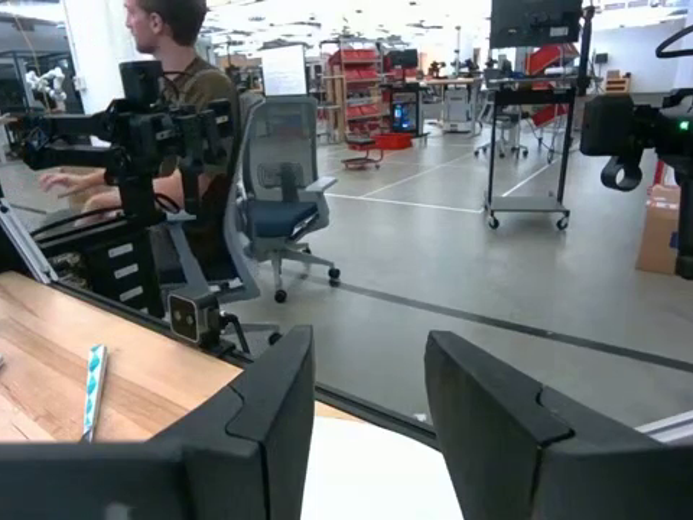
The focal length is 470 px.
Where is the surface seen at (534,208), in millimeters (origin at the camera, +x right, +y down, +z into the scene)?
(1391, -379, 3514)

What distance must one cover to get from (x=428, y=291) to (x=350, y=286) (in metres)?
0.434

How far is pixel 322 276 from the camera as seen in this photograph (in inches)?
110.69

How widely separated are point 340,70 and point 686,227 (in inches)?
182.19

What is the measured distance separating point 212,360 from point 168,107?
524 millimetres

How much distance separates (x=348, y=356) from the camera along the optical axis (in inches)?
79.69

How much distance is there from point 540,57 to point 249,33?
259.3 cm

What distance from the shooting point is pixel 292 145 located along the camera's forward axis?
2.736 meters

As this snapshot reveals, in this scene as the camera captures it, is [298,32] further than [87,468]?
Yes

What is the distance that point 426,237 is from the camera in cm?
332.5

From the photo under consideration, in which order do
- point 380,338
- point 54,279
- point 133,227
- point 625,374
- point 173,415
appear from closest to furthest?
1. point 173,415
2. point 54,279
3. point 133,227
4. point 625,374
5. point 380,338

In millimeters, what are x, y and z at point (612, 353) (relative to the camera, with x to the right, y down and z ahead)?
(1094, 384, 1952)

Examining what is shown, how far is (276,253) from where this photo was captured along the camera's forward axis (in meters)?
2.762

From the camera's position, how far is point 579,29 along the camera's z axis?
3493 mm

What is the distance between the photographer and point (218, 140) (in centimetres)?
79.3

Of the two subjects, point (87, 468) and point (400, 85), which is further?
point (400, 85)

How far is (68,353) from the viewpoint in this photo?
0.458 meters

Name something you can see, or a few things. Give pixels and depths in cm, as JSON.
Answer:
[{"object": "table", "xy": [158, 390], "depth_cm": 39.5}]
